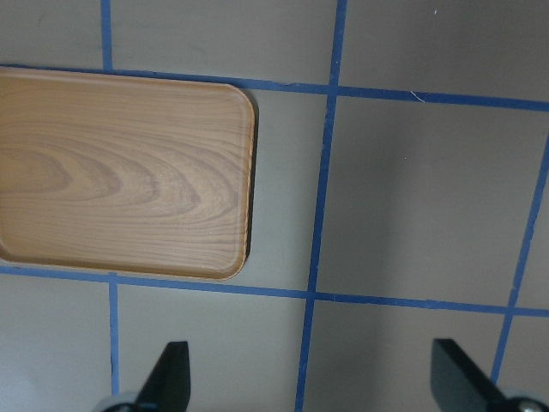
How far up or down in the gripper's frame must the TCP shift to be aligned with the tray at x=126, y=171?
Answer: Move 2.6 in up.
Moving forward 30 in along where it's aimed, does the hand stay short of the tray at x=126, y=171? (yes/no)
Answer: no
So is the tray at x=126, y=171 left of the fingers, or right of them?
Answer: It's left for the tray at x=126, y=171.
